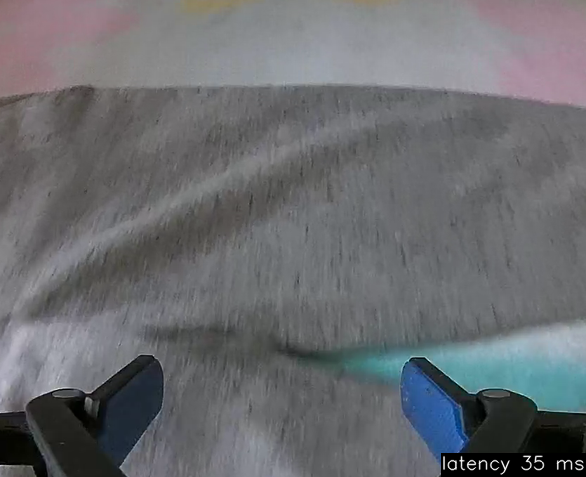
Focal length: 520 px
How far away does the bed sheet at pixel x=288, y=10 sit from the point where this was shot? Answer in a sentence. The bed sheet at pixel x=288, y=10 lies at roughly 18.1 inches from the camera.
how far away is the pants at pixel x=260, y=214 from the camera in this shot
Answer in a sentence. From the lens, the pants at pixel x=260, y=214 is about 13.1 inches away.
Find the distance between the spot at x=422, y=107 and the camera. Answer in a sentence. The estimated depth of the spot at x=422, y=107 from the camera is 15.3 inches.
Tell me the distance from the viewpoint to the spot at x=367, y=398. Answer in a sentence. The spot at x=367, y=398 sits 10.6 inches from the camera.
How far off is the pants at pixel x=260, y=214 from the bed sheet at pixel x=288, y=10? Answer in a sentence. The estimated distance from the pants at pixel x=260, y=214 to the bed sheet at pixel x=288, y=10 is 9.3 inches.
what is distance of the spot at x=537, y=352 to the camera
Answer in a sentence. From the viewpoint of this photo, the spot at x=537, y=352 is 10.9 inches away.
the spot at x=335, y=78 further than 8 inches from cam Yes.
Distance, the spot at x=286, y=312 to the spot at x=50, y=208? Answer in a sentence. The straight-line distance between the spot at x=286, y=312 and the spot at x=50, y=208 is 6.9 inches.
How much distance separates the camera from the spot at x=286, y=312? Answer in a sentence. The spot at x=286, y=312 sits 11.3 inches from the camera.
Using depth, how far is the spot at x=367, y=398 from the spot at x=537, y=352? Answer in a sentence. The vector from the spot at x=367, y=398 to the spot at x=537, y=352 has a length of 4.1 inches.
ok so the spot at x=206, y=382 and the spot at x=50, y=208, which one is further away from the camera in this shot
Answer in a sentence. Of the pair the spot at x=206, y=382 and the spot at x=50, y=208, the one farther out is the spot at x=50, y=208.
